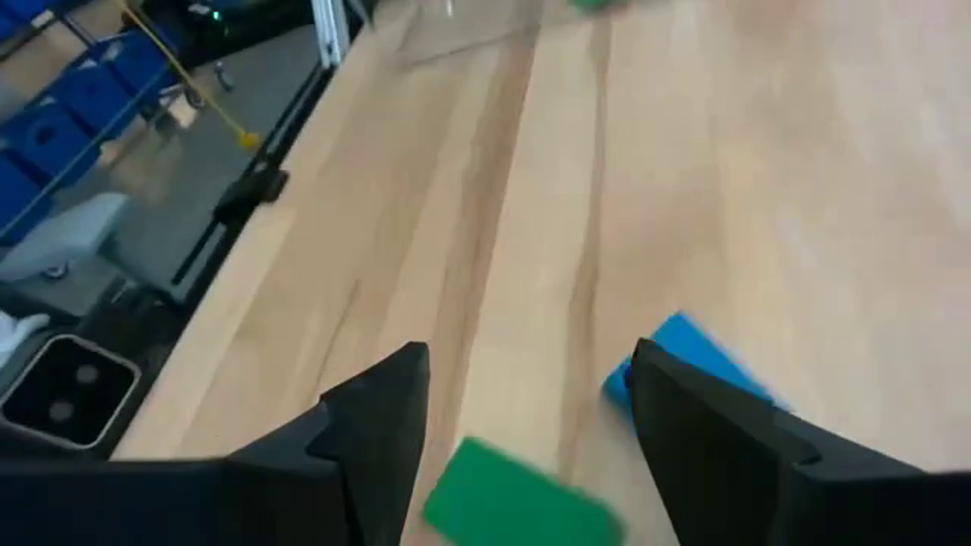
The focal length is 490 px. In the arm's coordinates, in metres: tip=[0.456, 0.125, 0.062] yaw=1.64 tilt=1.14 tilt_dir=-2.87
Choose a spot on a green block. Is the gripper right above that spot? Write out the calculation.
Green block: pixel (516, 493)
Where the gripper would land: (602, 456)
Offset right in the picture ≈ -0.023 m
Offset up in the picture ≈ -0.012 m
Picture right, in the arm's axes = (cos(yaw), sin(yaw)) = (cos(1.64), sin(1.64)) = (-0.069, 0.998)
Picture up, in the arm's axes = (-sin(yaw), cos(yaw)) = (-0.998, -0.069)
Move = offset right × picture right + offset up × picture up = -0.023 × (-0.069, 0.998) + (-0.012) × (-0.998, -0.069) = (0.014, -0.022) m
New position = tip + move = (0.456, 0.125) + (0.014, -0.022) = (0.470, 0.103) m
Distance to move = √(0.014² + (-0.022)²) = 0.026 m
Lined up (within 0.02 m)? 0.026 ≥ 0.02, so no
